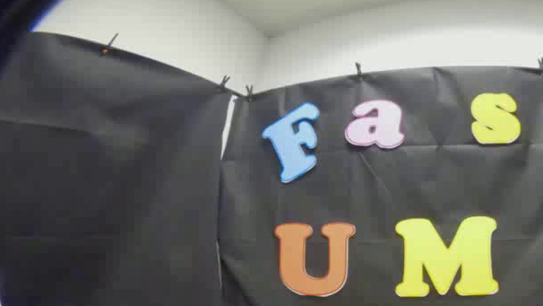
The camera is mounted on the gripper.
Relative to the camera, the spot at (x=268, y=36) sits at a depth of 244.0 centimeters.
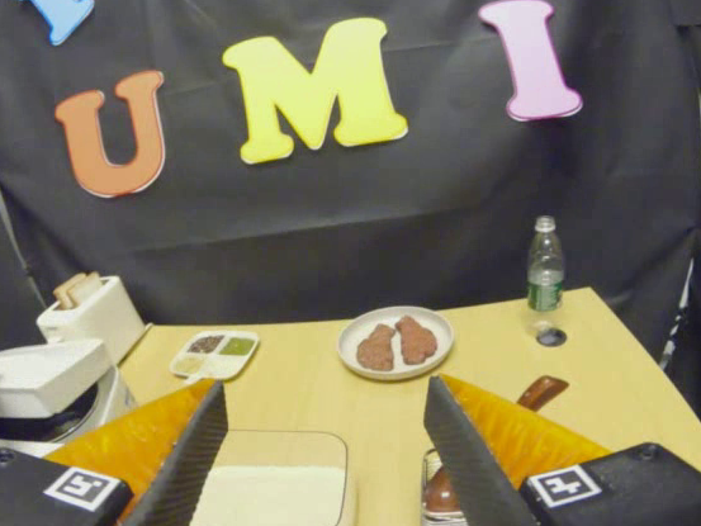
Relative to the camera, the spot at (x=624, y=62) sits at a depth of 67.5 centimeters.
